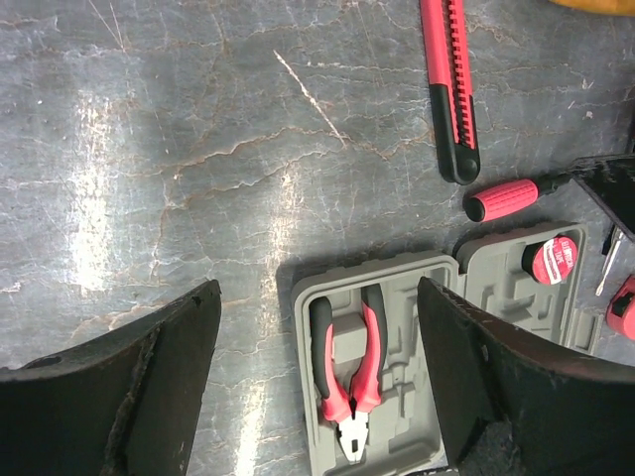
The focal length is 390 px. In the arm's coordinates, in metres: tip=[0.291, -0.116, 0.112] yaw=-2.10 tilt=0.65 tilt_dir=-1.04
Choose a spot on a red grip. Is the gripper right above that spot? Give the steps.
Red grip: at (506, 198)
Going straight down, the gripper lands at: (261, 224)
Error right in the image ≈ 0.172 m
Error up in the image ≈ 0.008 m
Image right, in the arm's axes = (cos(yaw), sin(yaw)) = (cos(-2.10), sin(-2.10)) = (-0.505, -0.863)
Image up, in the arm's axes = (-sin(yaw), cos(yaw)) = (0.863, -0.505)
Move = error right × image right + error up × image up = 0.172 × (-0.505, -0.863) + 0.008 × (0.863, -0.505) = (-0.080, -0.152) m
Target = tip + move = (0.291, -0.116) + (-0.080, -0.152) = (0.211, -0.268) m
Length of the move = √((-0.080)² + (-0.152)²) = 0.172 m
Lined up (within 0.02 m)? 0.172 ≥ 0.02, so no
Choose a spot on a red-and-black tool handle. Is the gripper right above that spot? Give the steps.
Red-and-black tool handle: at (446, 45)
Going straight down, the gripper lands at: (261, 224)
Error right in the image ≈ 0.114 m
Error up in the image ≈ 0.105 m
Image right, in the arm's axes = (cos(yaw), sin(yaw)) = (cos(-2.10), sin(-2.10)) = (-0.505, -0.863)
Image up, in the arm's axes = (-sin(yaw), cos(yaw)) = (0.863, -0.505)
Move = error right × image right + error up × image up = 0.114 × (-0.505, -0.863) + 0.105 × (0.863, -0.505) = (0.033, -0.151) m
Target = tip + move = (0.291, -0.116) + (0.033, -0.151) = (0.324, -0.267) m
Length of the move = √(0.033² + (-0.151)²) = 0.155 m
Lined up (within 0.02 m)? 0.155 ≥ 0.02, so no
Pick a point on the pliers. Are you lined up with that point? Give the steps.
Pliers: at (349, 412)
Going straight down, the gripper lands at: (261, 224)
Error right in the image ≈ 0.053 m
Error up in the image ≈ -0.145 m
Image right, in the arm's axes = (cos(yaw), sin(yaw)) = (cos(-2.10), sin(-2.10)) = (-0.505, -0.863)
Image up, in the arm's axes = (-sin(yaw), cos(yaw)) = (0.863, -0.505)
Move = error right × image right + error up × image up = 0.053 × (-0.505, -0.863) + (-0.145) × (0.863, -0.505) = (-0.152, 0.027) m
Target = tip + move = (0.291, -0.116) + (-0.152, 0.027) = (0.139, -0.089) m
Length of the move = √((-0.152)² + 0.027²) = 0.154 m
Lined up (within 0.02 m)? 0.154 ≥ 0.02, so no
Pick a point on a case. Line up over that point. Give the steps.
Case: at (486, 273)
Going straight down, the gripper lands at: (261, 224)
Error right in the image ≈ 0.183 m
Error up in the image ≈ -0.059 m
Image right, in the arm's axes = (cos(yaw), sin(yaw)) = (cos(-2.10), sin(-2.10)) = (-0.505, -0.863)
Image up, in the arm's axes = (-sin(yaw), cos(yaw)) = (0.863, -0.505)
Move = error right × image right + error up × image up = 0.183 × (-0.505, -0.863) + (-0.059) × (0.863, -0.505) = (-0.143, -0.128) m
Target = tip + move = (0.291, -0.116) + (-0.143, -0.128) = (0.148, -0.244) m
Length of the move = √((-0.143)² + (-0.128)²) = 0.192 m
Lined up to begin with (within 0.02 m)? 0.192 ≥ 0.02, so no
